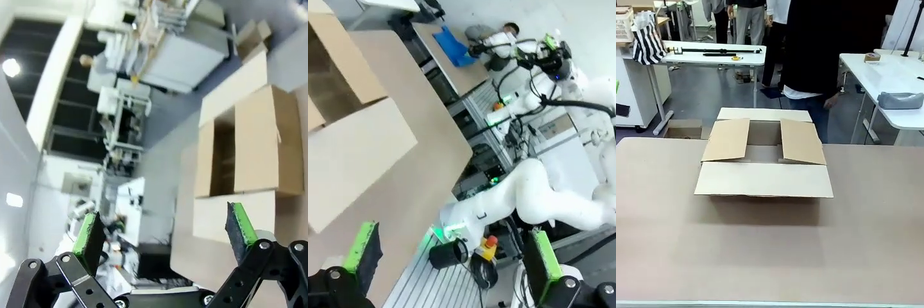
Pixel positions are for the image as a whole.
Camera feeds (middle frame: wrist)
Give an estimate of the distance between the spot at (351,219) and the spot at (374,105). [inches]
Approximately 9 in.
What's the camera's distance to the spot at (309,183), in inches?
Approximately 13 in.
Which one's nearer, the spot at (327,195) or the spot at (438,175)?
The spot at (327,195).
